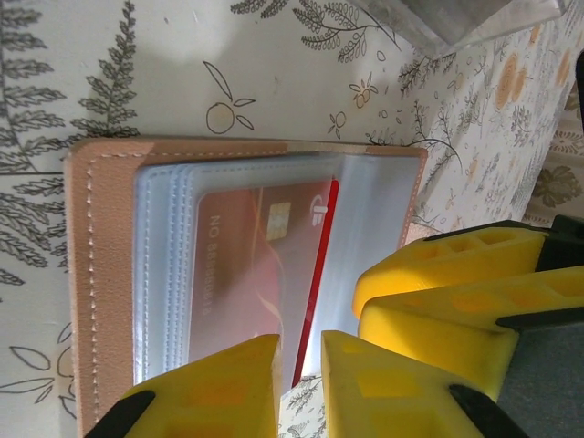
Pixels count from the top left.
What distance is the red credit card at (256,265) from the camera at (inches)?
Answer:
About 4.0 in
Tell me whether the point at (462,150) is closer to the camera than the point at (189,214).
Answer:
No
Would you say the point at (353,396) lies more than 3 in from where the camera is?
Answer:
No
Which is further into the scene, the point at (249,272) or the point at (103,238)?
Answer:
The point at (249,272)
